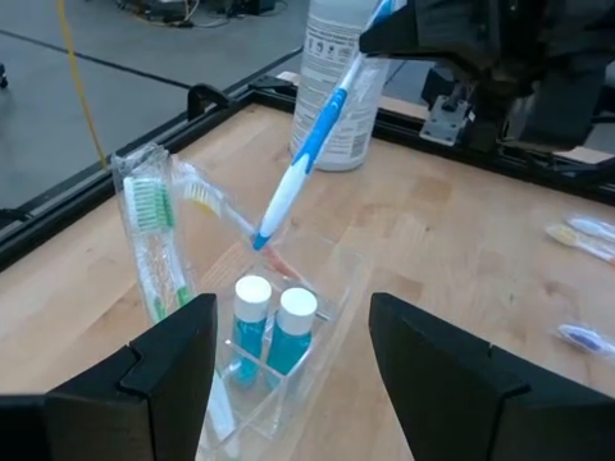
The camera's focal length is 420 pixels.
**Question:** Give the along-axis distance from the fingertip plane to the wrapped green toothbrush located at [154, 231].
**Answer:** 10.0 centimetres

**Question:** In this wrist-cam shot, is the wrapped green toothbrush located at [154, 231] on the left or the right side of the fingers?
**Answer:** left

